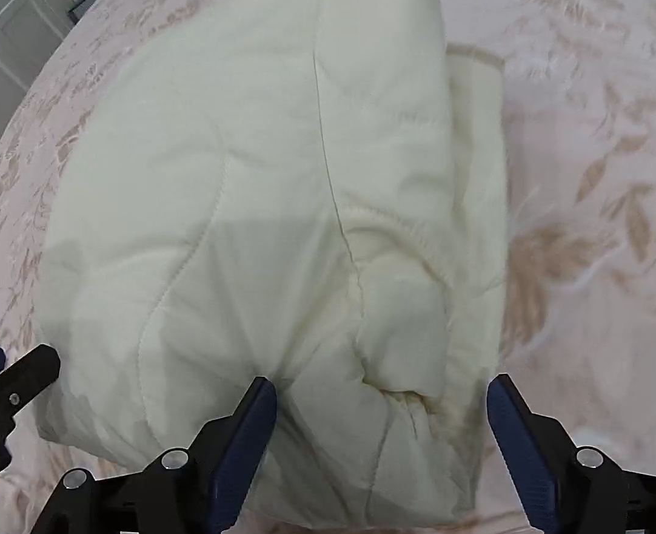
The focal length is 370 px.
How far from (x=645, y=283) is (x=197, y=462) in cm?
22.0

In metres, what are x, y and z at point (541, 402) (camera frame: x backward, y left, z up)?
(-0.151, -0.102, -0.065)

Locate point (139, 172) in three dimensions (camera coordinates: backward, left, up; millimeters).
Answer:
(-138, 79, 39)

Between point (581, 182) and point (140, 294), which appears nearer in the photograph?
point (140, 294)

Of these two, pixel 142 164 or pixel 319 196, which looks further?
pixel 142 164

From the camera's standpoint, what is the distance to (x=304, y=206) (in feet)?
0.390

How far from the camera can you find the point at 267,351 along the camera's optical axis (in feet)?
0.379

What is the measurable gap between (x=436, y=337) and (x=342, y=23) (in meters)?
0.119

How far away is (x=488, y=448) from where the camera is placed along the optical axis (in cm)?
15.4

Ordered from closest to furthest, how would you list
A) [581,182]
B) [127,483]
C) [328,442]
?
[127,483] → [328,442] → [581,182]

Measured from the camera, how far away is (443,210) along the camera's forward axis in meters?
0.117

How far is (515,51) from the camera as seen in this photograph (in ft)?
0.799

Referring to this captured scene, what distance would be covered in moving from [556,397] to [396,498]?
101 mm

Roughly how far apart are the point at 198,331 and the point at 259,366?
24 mm

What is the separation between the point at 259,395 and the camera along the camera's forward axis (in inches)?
3.94

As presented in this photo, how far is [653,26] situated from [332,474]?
0.482m

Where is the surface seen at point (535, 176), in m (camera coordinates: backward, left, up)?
(-0.197, -0.123, 0.057)

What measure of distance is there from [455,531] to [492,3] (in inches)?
16.87

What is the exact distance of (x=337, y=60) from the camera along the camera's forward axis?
120 millimetres

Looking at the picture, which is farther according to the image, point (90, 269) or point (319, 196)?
point (90, 269)

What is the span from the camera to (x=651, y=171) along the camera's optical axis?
0.173m

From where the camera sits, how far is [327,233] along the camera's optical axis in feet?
0.386

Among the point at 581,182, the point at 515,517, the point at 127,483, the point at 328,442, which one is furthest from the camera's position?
the point at 581,182
